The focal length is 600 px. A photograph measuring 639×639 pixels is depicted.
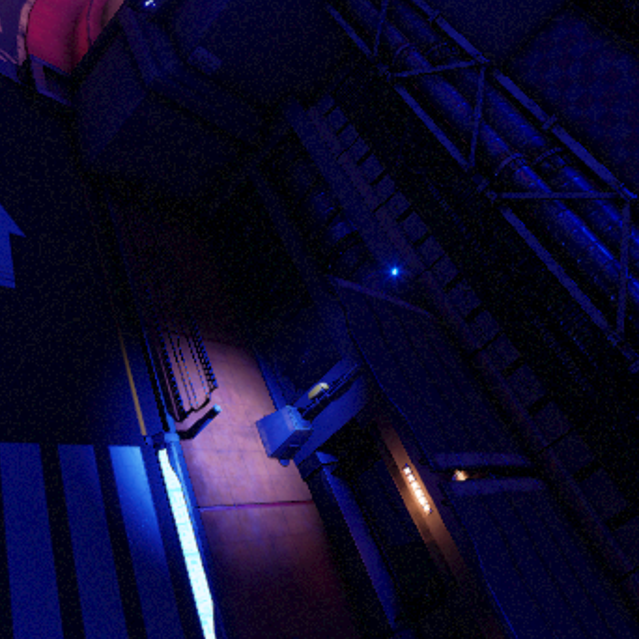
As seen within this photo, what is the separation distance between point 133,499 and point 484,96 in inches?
478

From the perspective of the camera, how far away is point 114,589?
1133cm

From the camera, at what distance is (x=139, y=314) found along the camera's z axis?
53.1 ft

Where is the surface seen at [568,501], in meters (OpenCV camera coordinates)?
(4.95, 3.51, 11.83)

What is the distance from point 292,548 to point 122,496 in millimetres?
4160

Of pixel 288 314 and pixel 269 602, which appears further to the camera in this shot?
pixel 288 314

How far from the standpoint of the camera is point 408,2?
60.2 ft

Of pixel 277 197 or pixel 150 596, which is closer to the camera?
pixel 150 596

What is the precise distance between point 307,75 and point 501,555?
16.2 m

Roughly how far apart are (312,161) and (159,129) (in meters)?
4.88

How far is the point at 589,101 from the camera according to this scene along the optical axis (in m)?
16.3

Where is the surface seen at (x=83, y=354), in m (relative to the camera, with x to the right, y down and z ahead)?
(-5.24, 0.66, 14.28)

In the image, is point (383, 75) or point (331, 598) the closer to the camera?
point (331, 598)

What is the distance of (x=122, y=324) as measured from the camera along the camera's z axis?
1582 cm

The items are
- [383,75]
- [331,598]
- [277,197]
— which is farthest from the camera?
[277,197]

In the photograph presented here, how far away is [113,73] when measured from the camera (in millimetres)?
19353

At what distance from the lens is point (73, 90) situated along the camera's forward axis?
21795 millimetres

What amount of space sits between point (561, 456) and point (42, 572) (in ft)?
31.3

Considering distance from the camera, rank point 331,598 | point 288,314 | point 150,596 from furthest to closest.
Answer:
1. point 288,314
2. point 331,598
3. point 150,596

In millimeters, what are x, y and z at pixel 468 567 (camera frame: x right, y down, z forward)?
(3176, 5080, 12964)

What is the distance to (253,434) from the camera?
16.2m

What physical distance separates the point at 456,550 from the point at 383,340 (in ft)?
17.4

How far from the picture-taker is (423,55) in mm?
15141
